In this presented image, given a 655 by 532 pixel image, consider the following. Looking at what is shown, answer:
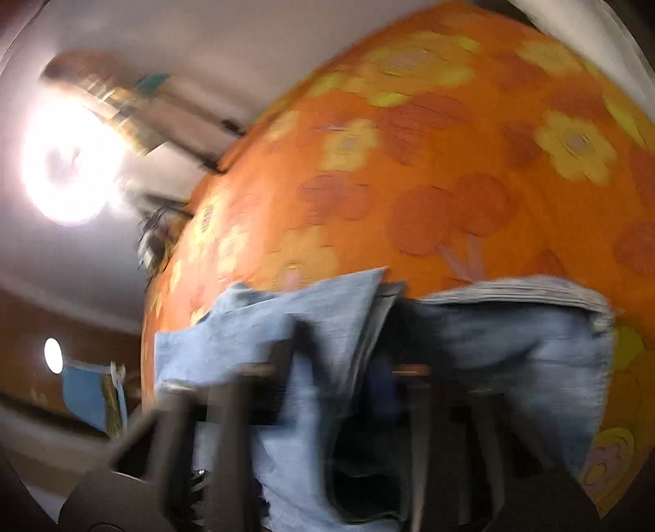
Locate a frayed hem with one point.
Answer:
[520,290]

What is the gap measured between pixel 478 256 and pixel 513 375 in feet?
0.251

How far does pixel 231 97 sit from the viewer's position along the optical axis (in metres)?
0.391

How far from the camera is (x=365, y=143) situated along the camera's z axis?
22.6cm

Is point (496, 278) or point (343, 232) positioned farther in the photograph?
point (343, 232)

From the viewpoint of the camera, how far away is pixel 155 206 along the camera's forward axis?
1.649ft

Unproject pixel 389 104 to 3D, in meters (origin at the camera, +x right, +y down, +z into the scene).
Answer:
(0.063, -0.162, 0.223)

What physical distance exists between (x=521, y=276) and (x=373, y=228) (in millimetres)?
112

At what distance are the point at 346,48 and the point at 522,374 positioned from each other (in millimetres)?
498

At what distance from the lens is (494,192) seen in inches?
5.32

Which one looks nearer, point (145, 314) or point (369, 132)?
point (369, 132)

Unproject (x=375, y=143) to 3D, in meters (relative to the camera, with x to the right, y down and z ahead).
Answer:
(0.043, -0.108, 0.216)

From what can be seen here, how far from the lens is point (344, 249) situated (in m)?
0.201

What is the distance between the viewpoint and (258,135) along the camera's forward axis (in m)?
0.417

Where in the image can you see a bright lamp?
[69,163]

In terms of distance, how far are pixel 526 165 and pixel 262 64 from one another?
0.442 meters

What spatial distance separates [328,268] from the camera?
0.672 feet

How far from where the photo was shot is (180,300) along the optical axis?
0.419 metres
